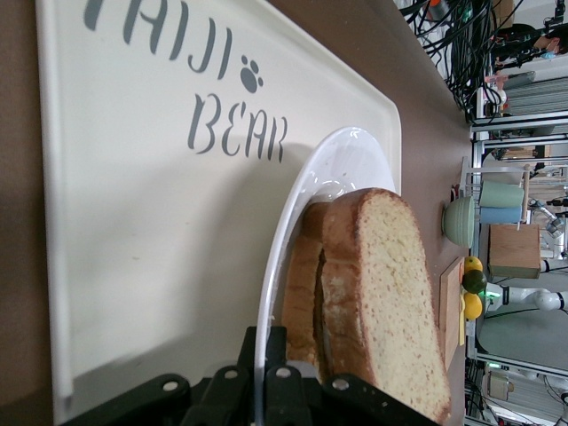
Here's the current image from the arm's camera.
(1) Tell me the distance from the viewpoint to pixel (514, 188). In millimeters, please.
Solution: 969 millimeters, roughly.
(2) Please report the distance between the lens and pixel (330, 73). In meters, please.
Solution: The camera is 0.277 meters from pixel (330, 73).
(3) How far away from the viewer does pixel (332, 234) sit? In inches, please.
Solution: Approximately 6.7 inches.
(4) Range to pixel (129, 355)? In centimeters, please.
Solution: The depth is 13.4 centimeters.
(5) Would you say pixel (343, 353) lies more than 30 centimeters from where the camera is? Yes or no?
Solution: No.
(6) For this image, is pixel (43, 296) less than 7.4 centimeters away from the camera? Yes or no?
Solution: No.
